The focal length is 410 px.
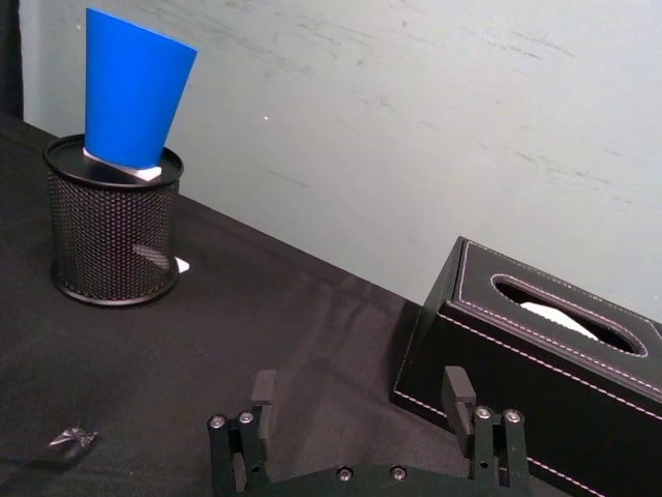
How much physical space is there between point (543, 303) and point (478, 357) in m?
0.10

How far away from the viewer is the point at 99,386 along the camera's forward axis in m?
0.24

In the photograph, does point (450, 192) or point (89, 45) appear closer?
point (89, 45)

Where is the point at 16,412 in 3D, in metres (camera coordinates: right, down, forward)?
(-0.163, 0.085, 0.209)

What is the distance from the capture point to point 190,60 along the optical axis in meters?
0.25

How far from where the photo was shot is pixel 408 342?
0.36m

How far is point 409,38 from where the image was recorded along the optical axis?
1.959ft

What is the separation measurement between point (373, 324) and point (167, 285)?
0.587ft

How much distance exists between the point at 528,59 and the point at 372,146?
0.25 m

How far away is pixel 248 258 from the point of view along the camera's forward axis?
39.8 cm

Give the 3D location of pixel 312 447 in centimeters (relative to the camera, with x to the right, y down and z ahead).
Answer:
(-1.0, 12.0, 24.6)

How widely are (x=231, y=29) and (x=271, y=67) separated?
0.09 metres

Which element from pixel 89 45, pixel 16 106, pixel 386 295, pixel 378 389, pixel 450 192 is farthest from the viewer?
pixel 16 106

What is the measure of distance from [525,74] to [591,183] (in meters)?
0.19

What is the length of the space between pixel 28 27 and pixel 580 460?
41.52 inches

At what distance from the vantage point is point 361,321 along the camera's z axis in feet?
1.20

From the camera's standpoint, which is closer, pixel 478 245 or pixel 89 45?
pixel 89 45

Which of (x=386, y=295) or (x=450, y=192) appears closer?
(x=386, y=295)

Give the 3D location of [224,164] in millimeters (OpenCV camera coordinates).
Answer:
(-199, -161, 772)

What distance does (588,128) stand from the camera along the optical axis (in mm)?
571

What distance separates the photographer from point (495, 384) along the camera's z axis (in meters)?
0.26

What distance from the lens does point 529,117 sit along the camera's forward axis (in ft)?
1.93

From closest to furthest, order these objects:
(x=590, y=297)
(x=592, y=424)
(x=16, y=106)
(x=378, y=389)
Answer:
(x=592, y=424) < (x=378, y=389) < (x=590, y=297) < (x=16, y=106)
